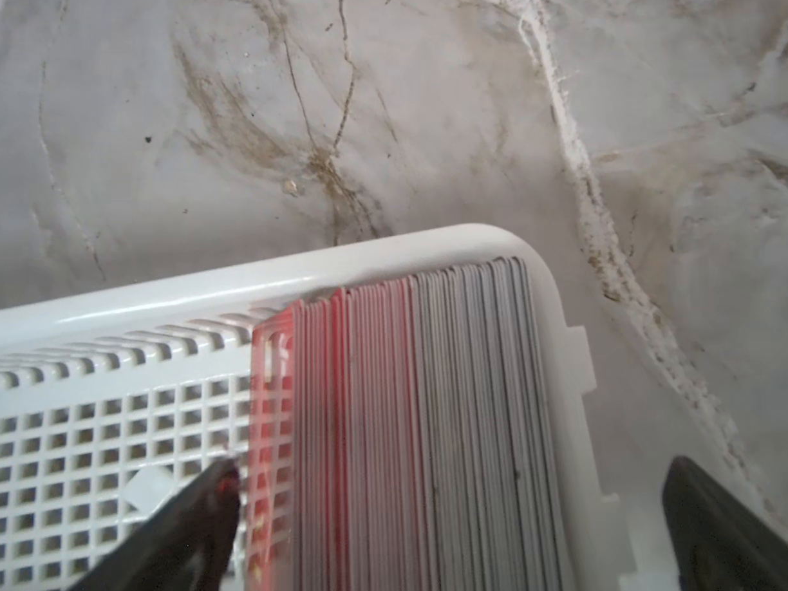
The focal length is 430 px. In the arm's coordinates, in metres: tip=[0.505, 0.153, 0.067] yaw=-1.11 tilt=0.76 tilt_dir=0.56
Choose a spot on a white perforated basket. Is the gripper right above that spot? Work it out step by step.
White perforated basket: at (8, 412)
Where the gripper would land: (455, 485)
Offset right in the picture: about -0.161 m
Offset up in the picture: about 0.008 m
Picture right, in the arm's axes = (cos(yaw), sin(yaw)) = (cos(-1.11), sin(-1.11)) = (0.445, -0.896)
Picture up, in the arm's axes = (-sin(yaw), cos(yaw)) = (0.896, 0.445)
Move = offset right * picture right + offset up * picture up = -0.161 * (0.445, -0.896) + 0.008 * (0.896, 0.445) = (-0.064, 0.148) m
New position = tip + move = (0.505, 0.153) + (-0.064, 0.148) = (0.441, 0.301) m
Length of the move = sqrt((-0.064)^2 + 0.148^2) = 0.161 m
Lined up (within 0.02 m)? 0.161 >= 0.02, so no
